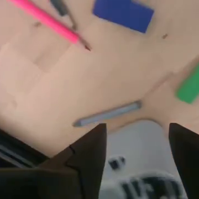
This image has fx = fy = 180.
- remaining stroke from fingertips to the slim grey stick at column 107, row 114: 10 centimeters
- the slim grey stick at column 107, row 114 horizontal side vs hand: left
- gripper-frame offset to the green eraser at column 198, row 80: 7 centimeters to the right, 1 centimeter up, 9 centimeters forward
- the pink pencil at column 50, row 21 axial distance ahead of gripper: 8 centimeters
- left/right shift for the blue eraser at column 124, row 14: 1 centimeter to the left
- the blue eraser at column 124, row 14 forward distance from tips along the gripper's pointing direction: 7 centimeters
